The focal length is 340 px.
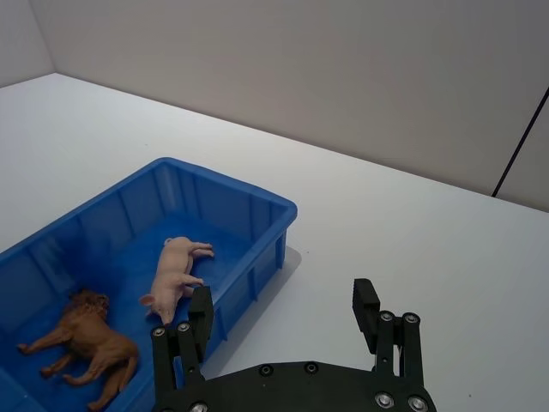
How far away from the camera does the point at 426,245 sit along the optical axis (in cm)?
37.7

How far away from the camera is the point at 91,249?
0.33 metres

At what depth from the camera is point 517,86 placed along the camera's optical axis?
376mm

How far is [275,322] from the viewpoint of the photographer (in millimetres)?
302

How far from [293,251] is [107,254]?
19.5cm

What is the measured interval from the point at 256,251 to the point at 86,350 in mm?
152

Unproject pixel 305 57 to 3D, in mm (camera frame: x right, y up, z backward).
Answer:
(47, 214, -486)

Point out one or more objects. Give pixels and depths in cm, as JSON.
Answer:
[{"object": "pink doll", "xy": [176, 270], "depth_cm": 31.3}, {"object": "box", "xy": [267, 210], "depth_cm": 33.4}]

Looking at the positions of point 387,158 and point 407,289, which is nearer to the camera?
point 407,289

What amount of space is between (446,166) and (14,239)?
1.813ft

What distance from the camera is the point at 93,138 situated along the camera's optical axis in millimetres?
564

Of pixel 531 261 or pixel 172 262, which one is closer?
pixel 172 262

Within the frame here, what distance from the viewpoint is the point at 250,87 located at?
56.3cm

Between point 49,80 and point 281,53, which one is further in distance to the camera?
point 49,80

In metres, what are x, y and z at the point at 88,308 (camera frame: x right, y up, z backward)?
(-0.152, -0.084, -0.276)

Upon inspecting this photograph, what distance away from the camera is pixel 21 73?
75.8cm

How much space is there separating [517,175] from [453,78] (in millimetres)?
150

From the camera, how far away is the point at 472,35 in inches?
14.67
